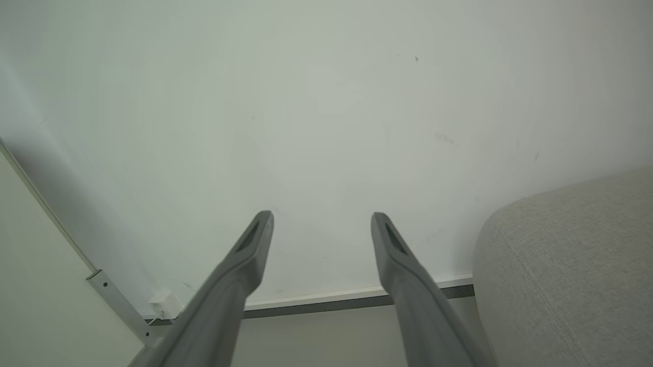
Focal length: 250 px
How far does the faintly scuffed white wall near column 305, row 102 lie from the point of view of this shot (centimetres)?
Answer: 53.4 centimetres.
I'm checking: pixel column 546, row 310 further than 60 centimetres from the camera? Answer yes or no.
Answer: No.
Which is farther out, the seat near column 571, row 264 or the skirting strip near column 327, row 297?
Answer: The skirting strip.
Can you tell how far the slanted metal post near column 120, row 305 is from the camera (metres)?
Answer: 0.786 metres.
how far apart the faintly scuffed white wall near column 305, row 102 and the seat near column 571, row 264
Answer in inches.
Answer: 19.8 inches.
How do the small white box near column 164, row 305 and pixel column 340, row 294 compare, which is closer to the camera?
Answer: Pixel column 340, row 294.
